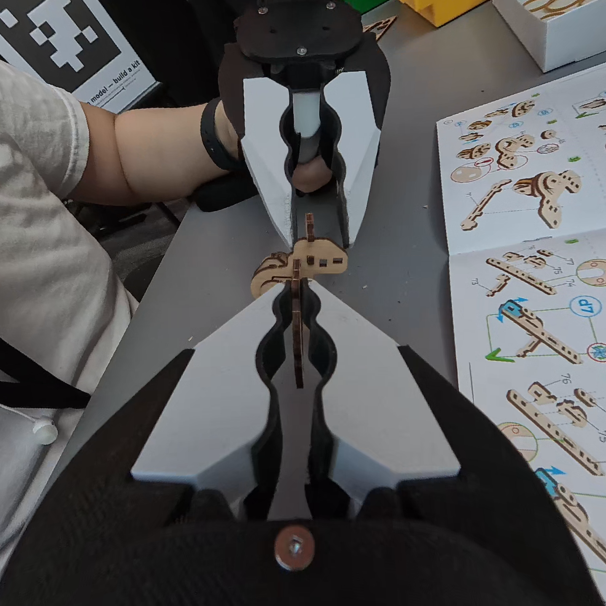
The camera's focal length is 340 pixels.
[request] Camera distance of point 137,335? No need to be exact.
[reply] About 29 cm
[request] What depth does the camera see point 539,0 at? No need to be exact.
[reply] About 32 cm
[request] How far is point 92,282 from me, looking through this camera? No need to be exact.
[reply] About 30 cm
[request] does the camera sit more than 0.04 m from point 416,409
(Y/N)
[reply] Y
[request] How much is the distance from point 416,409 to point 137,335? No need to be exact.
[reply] About 27 cm
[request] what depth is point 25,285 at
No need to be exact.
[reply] About 25 cm
